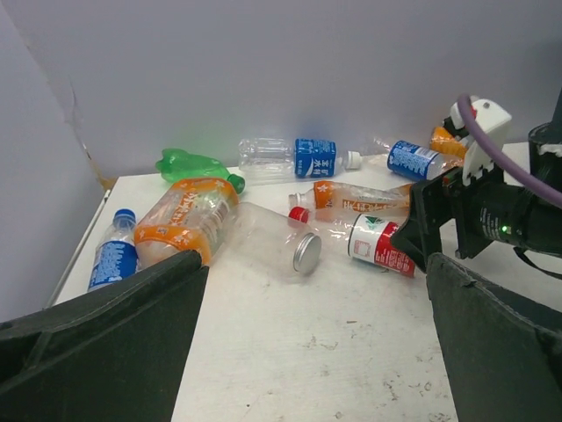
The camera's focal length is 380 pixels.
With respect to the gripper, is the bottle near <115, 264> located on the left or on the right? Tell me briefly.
Easy: left.
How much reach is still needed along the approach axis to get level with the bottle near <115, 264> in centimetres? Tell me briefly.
16.9 cm or so.
